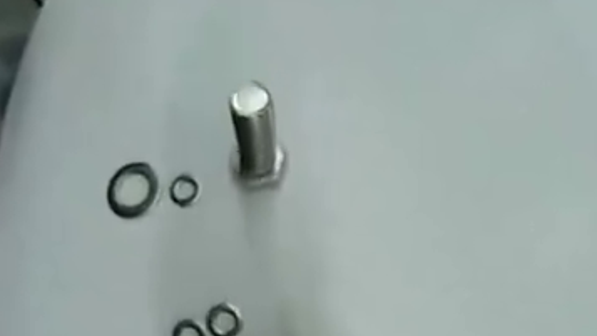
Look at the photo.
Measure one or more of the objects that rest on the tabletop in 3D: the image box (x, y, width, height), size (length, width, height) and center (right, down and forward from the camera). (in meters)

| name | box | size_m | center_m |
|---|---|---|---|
| large silver bolt | [229, 82, 57, 104] | [0.029, 0.023, 0.067] | [-0.021, -0.012, 0.177] |

